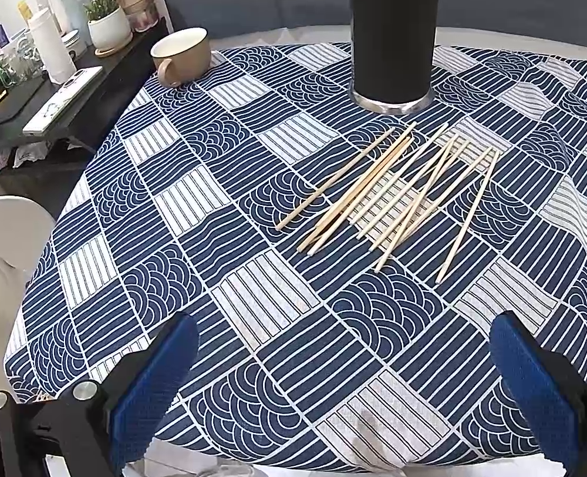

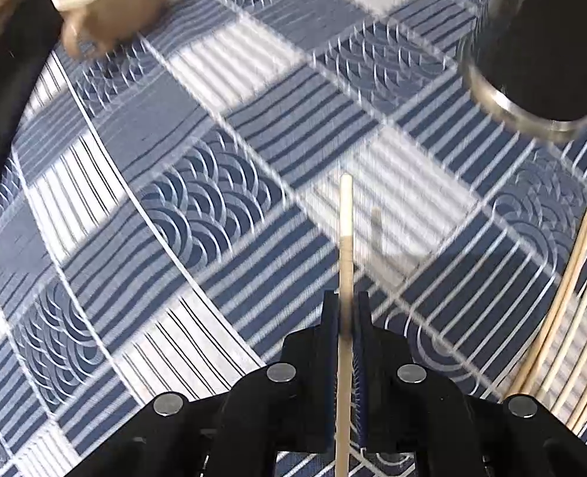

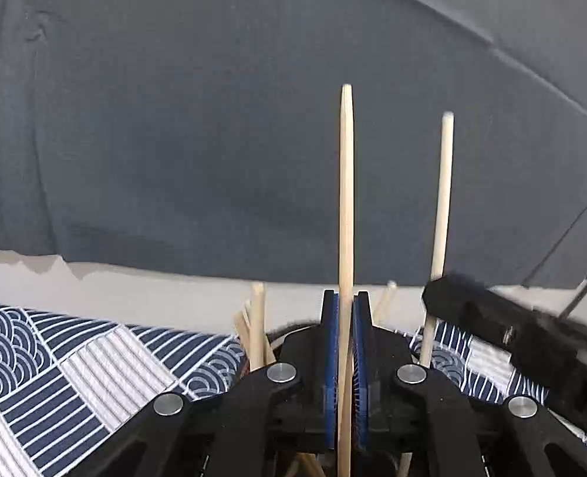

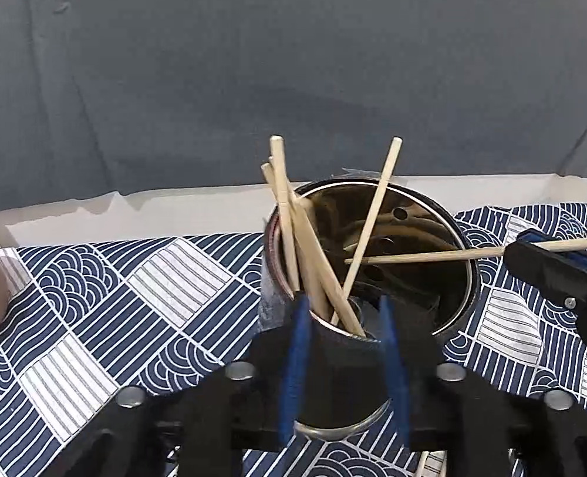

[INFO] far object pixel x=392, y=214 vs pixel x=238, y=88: Pixel x=238, y=88
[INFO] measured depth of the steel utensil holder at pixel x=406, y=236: 20.5 cm
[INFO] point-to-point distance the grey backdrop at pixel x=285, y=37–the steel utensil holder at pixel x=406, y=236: 20.5 cm
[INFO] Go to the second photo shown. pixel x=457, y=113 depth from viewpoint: 20.4 cm
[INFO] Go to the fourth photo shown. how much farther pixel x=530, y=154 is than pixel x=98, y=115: 15.8 cm
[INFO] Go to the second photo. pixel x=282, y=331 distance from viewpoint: 18.1 cm
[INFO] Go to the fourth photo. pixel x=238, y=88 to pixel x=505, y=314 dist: 35.4 cm
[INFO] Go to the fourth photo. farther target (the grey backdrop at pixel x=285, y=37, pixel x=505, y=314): Pixel x=505, y=314
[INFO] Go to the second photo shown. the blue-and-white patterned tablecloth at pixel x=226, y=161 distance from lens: 20.9 cm
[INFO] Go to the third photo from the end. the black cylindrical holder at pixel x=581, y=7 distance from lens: 10.2 cm
